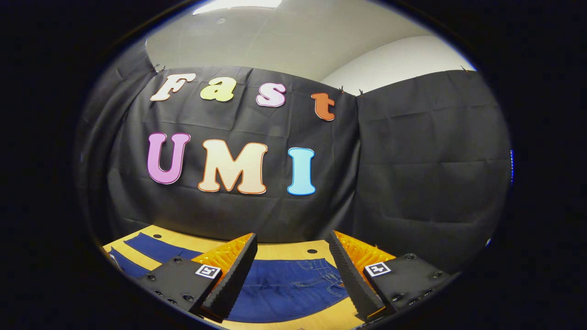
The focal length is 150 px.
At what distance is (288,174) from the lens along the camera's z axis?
0.724 m

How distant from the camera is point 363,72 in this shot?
1.145 metres

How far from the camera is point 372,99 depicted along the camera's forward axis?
2.870 ft

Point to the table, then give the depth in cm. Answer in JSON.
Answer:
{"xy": [275, 250], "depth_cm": 61.9}

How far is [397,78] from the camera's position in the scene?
2.579 ft

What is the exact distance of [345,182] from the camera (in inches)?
35.08

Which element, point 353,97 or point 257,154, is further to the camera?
point 353,97

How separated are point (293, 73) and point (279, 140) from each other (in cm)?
191.2

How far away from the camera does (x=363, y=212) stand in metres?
0.856

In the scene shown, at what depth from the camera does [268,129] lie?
673 millimetres

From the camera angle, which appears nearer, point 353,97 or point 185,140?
point 185,140

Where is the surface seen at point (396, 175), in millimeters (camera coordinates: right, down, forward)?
(605, 48, 706)

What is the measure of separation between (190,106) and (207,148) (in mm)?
274

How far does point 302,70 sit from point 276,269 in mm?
2532

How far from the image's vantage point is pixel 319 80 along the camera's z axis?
2.002 meters

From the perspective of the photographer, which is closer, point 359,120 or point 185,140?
point 185,140

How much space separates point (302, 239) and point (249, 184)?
18.97 inches

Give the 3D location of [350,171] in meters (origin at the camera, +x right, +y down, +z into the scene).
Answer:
(0.367, 0.019, 0.908)
